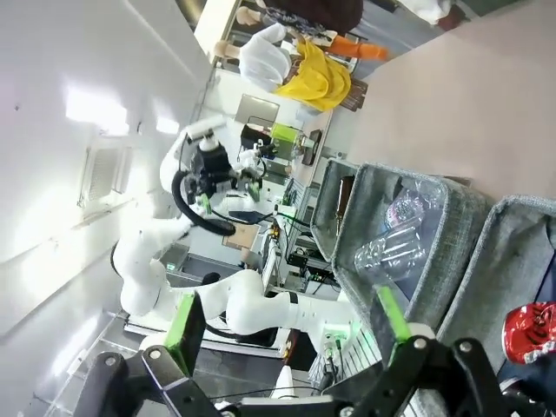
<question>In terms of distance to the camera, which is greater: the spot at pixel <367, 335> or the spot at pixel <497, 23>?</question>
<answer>spot at pixel <367, 335></answer>
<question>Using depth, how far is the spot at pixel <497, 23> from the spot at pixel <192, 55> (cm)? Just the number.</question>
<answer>447.9</answer>
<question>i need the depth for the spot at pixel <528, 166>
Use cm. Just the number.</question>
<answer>28.1</answer>
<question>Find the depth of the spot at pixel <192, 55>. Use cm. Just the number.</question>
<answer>403.5</answer>
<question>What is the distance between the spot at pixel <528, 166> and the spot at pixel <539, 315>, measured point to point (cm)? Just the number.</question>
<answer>18.1</answer>
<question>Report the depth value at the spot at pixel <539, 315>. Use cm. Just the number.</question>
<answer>19.2</answer>
